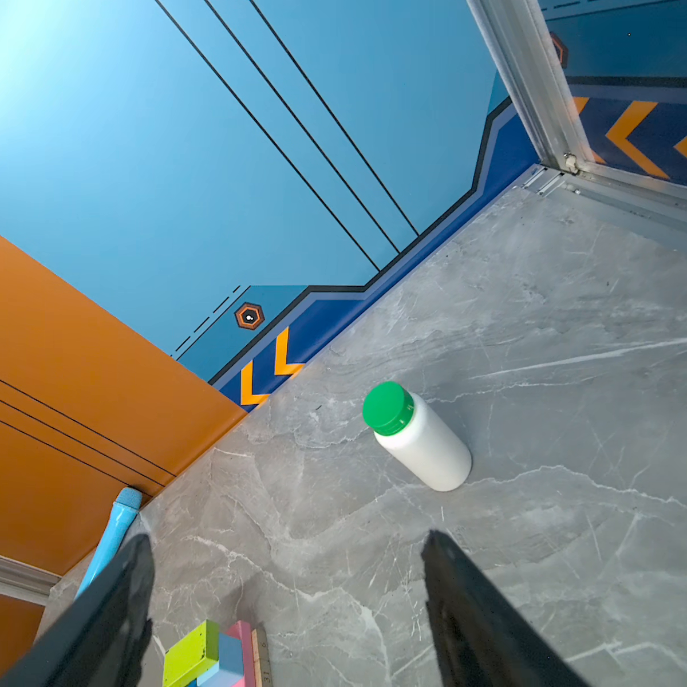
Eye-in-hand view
Query: 9.1 in forward along the gripper axis — would that still leave it short of the green cap at x=390, y=406? (yes/no)
Result: no
Query: Should the TCP slide left or right to align with the green cap at x=390, y=406? Reply in plain English.
Result: Right, I think.
